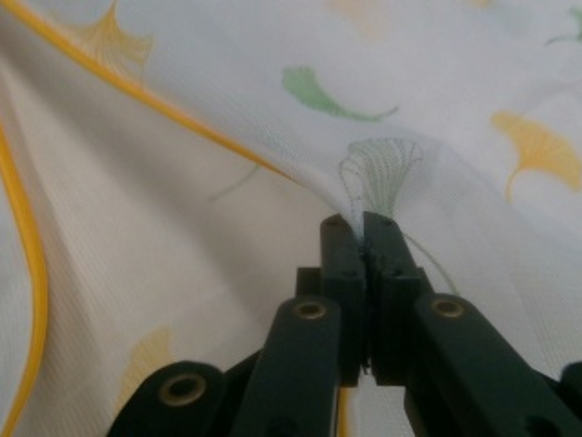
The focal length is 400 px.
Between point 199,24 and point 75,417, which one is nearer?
point 75,417

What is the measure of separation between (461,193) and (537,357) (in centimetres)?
7.7

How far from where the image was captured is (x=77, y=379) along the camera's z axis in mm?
127

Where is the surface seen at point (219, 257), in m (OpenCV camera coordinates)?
(-0.027, 0.015, 0.152)

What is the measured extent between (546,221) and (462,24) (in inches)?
4.83

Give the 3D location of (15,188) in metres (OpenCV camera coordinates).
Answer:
(-0.097, -0.011, 0.147)

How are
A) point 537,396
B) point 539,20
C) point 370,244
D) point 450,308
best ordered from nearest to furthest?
point 537,396, point 450,308, point 370,244, point 539,20

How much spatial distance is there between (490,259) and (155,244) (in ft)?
0.466

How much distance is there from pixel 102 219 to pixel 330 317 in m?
0.115

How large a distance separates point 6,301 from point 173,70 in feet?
0.352

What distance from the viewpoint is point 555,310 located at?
0.167 m

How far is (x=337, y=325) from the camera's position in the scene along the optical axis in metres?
0.065

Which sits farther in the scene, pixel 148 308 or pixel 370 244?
pixel 148 308

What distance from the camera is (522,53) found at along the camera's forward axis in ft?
0.724

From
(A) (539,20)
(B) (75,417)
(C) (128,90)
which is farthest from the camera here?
(A) (539,20)

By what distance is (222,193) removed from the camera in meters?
0.155

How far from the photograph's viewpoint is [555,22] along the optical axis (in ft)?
0.773

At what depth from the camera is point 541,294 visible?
16.9 centimetres

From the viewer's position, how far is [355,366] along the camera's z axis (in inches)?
3.01

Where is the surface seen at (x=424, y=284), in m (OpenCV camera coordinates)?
(0.027, 0.013, 0.078)

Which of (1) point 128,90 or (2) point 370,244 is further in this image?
(1) point 128,90

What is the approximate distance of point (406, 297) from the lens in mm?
75

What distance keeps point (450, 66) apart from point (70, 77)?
0.596 ft
